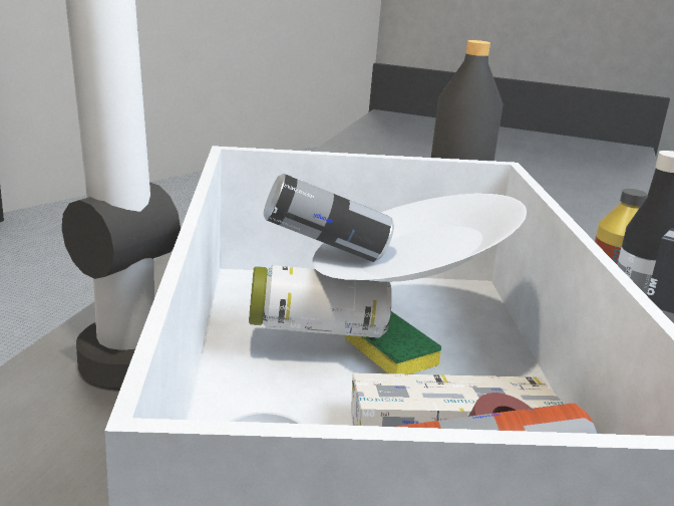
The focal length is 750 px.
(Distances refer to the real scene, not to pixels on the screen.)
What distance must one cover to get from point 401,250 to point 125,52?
1.171ft

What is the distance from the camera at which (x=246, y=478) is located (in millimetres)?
432

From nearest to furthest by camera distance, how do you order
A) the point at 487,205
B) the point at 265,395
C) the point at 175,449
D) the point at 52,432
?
the point at 175,449, the point at 52,432, the point at 265,395, the point at 487,205

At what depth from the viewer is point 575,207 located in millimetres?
1386

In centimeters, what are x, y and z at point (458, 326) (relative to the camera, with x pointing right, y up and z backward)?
(14.8, -8.9, -91.7)

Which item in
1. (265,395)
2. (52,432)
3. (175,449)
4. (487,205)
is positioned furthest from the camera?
(487,205)

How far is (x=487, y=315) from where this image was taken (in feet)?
3.116

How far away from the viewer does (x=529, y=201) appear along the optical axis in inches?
35.65

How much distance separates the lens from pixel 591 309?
0.714m

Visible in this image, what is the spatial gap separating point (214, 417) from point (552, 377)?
1.175 ft

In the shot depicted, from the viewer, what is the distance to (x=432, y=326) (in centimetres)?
91.2

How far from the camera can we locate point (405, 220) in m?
0.900

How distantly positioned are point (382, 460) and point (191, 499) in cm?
11.4

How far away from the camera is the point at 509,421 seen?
51.7cm

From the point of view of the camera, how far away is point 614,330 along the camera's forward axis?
66.4 centimetres

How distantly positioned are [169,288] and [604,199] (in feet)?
3.549

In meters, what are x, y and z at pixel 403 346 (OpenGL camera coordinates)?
(0.072, -0.101, -0.811)

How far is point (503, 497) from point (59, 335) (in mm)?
563

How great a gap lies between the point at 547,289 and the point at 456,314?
5.69 inches

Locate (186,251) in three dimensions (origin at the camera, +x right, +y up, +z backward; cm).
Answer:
(-13.1, 0.1, -64.9)

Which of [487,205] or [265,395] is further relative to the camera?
[487,205]

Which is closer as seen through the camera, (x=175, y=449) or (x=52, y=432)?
(x=175, y=449)

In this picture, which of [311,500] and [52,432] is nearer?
[311,500]
